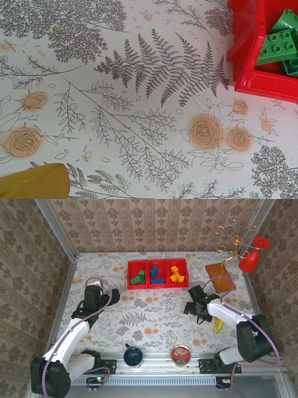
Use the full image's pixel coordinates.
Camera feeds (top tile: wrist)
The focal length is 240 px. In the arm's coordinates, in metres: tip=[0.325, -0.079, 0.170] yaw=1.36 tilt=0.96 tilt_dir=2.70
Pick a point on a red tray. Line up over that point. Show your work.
Red tray: pixel (247, 16)
Where the gripper would land: (138, 194)
Error right in the image ≈ 0.115 m
Error up in the image ≈ 0.203 m
Image right, in the arm's axes = (cos(yaw), sin(yaw)) = (cos(1.36), sin(1.36)) = (0.209, 0.978)
Image up, in the arm's axes = (-sin(yaw), cos(yaw)) = (-0.978, 0.209)
Move = error right × image right + error up × image up = 0.115 × (0.209, 0.978) + 0.203 × (-0.978, 0.209) = (-0.174, 0.155) m
New position = tip + move = (0.325, -0.079) + (-0.174, 0.155) = (0.151, 0.076) m
Distance to move = √((-0.174)² + 0.155²) = 0.233 m
Lined up already (within 0.02 m)? 0.233 ≥ 0.02, so no
